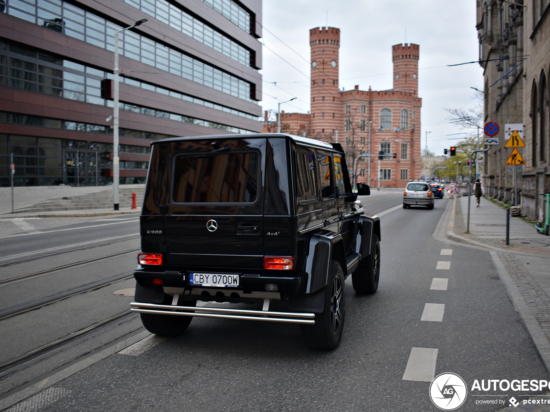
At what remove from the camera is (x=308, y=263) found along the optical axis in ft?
13.5

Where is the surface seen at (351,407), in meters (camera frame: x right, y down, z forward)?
(0.51, 1.35, 3.24)

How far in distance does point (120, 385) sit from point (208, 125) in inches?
1802

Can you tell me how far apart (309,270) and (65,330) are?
277 centimetres

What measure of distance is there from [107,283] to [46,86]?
1084 inches

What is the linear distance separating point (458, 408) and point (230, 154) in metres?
2.61

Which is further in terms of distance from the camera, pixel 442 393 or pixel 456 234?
pixel 456 234

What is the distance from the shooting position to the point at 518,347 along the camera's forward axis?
14.5 feet

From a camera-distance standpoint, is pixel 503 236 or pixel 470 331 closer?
pixel 470 331

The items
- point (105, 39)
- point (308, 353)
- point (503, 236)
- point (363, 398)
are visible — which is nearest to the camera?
point (363, 398)

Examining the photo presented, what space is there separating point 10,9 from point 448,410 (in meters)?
31.7

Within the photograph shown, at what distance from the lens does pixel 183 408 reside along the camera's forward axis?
3.24m

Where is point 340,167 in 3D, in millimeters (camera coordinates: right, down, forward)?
(789, -470, 5857)

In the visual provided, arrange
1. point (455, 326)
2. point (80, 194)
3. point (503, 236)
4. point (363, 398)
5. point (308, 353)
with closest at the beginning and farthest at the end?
point (363, 398) → point (308, 353) → point (455, 326) → point (503, 236) → point (80, 194)

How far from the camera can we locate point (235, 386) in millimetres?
3582

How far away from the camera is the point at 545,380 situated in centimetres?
365

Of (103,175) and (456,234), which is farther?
(103,175)

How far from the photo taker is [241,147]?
4183 mm

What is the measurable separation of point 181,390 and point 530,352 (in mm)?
3037

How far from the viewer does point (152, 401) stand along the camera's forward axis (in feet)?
11.0

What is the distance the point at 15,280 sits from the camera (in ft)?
24.8

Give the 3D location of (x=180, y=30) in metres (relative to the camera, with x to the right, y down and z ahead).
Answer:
(-8.20, -15.30, 42.02)

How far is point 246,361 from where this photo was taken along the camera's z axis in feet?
13.4
